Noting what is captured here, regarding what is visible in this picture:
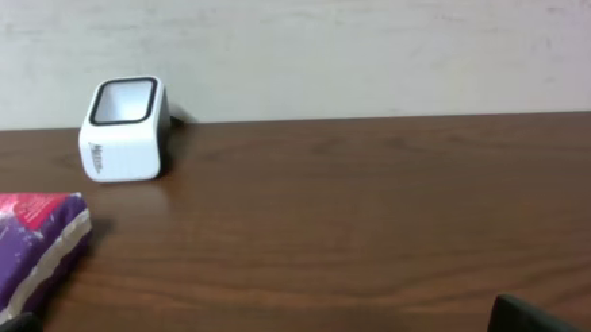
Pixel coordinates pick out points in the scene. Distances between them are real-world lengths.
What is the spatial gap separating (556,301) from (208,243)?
268 millimetres

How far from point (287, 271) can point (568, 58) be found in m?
0.455

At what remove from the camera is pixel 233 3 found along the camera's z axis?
0.546 metres

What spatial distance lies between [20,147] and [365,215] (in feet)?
1.586

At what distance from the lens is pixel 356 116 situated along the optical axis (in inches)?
24.11

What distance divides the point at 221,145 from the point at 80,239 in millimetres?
235

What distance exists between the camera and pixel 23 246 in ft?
0.990

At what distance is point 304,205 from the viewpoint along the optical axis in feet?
1.417

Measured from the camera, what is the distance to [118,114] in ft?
1.592

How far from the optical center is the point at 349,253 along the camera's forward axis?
369 millimetres

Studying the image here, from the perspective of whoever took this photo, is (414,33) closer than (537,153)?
No

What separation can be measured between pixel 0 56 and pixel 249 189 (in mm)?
425

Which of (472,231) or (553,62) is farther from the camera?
(553,62)

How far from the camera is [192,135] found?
1.936ft

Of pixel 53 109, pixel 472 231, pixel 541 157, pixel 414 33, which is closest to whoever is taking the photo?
pixel 472 231

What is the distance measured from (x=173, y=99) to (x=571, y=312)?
505 millimetres

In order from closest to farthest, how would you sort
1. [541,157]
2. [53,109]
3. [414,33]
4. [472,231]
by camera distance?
[472,231], [541,157], [414,33], [53,109]

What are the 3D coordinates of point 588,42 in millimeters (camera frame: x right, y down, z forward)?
(347, -146, 558)

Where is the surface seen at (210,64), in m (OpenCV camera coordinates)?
(-0.115, -0.136, 0.583)

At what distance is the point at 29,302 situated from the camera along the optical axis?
0.295 meters

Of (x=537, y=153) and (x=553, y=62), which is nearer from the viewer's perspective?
(x=537, y=153)

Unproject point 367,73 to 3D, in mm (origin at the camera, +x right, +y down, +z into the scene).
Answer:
(91, -119, 584)

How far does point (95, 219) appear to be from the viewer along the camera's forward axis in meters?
0.422
